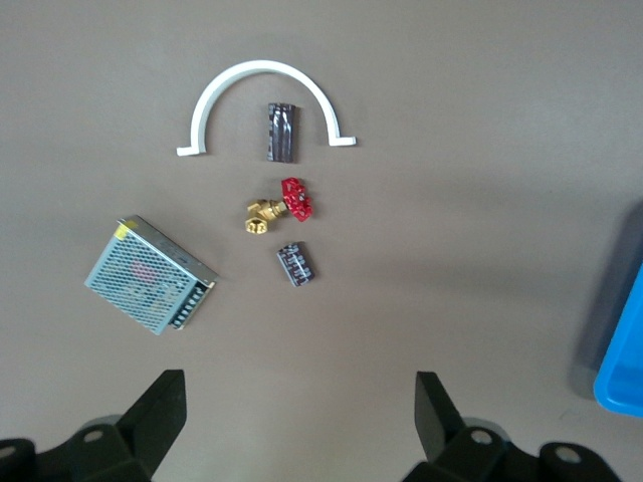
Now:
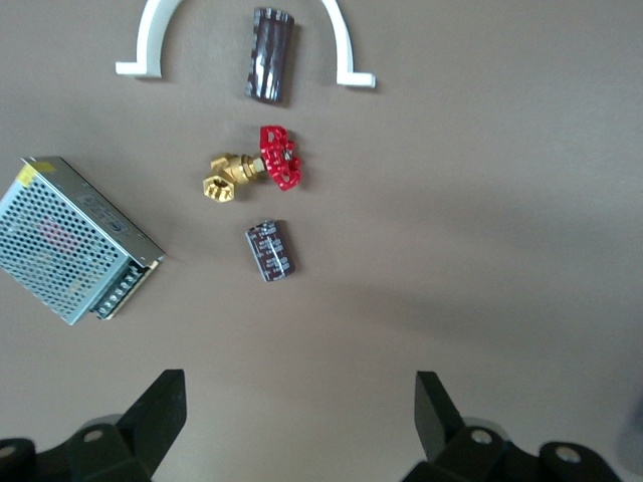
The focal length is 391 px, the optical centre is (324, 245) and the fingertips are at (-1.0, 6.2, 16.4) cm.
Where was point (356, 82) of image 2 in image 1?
[342, 143]
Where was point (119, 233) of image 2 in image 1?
[186, 264]
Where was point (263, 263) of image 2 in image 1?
[292, 274]
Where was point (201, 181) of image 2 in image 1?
[243, 221]
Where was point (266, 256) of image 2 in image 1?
[294, 268]
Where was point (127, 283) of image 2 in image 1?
[193, 300]
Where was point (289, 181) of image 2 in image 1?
[305, 214]
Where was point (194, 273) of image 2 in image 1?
[241, 287]
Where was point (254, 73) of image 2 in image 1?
[272, 145]
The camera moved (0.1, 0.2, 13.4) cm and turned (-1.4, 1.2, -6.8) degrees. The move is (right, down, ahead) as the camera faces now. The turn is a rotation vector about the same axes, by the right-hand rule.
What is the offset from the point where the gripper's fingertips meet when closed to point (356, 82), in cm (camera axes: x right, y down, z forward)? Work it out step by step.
Match in image 1: (342, 143)
Lens distortion: small
Corrected for the turn = (342, 143) rotated by (1.4, -1.2, 6.8) degrees = (346, 135)
Parallax in y = 135 - 82 = 53 px
Pixels from centre = 135 - 245 = -110 px
Depth = (focal length · move down - pixels from centre · move ahead) / parallax = (391 · 0.2 - (-110) · 13.4) / 53 = (78.2 - (-1474)) / 53 = 1552.2 / 53 = 29.3 cm
Right of the camera = (x - centre x) · depth / focal length = (356 - 324) · 29.3 / 391 = 2.4 cm
Down from the camera = (y - centre y) · depth / focal length = (82 - 245) · 29.3 / 391 = -12.2 cm
Offset = (right, down, depth) - fingertips = (2.4, -12.2, 29.3) - (-1.0, 6.2, 16.4) = (3.4, -18.4, 12.9) cm
Between the fingers? no
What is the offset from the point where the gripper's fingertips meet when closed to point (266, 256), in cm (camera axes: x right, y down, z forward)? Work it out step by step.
Match in image 1: (294, 268)
Lens distortion: small
Corrected for the turn = (294, 268) rotated by (1.4, -1.2, 6.8) degrees = (284, 254)
Parallax in x = 284 - 266 = 18 px
Pixels from centre = 284 - 324 = -40 px
Depth = (focal length · move right - pixels from centre · move ahead) / parallax = (391 · 0.1 - (-40) · 13.4) / 18 = (39.1 - (-536)) / 18 = 575.1 / 18 = 32.0 cm
Right of the camera = (x - centre x) · depth / focal length = (266 - 324) · 32.0 / 391 = -4.7 cm
Down from the camera = (y - centre y) · depth / focal length = (256 - 245) · 32.0 / 391 = 0.9 cm
Offset = (right, down, depth) - fingertips = (-4.7, 0.9, 32.0) - (-1.0, 6.2, 16.4) = (-3.7, -5.3, 15.6) cm
Between the fingers? no
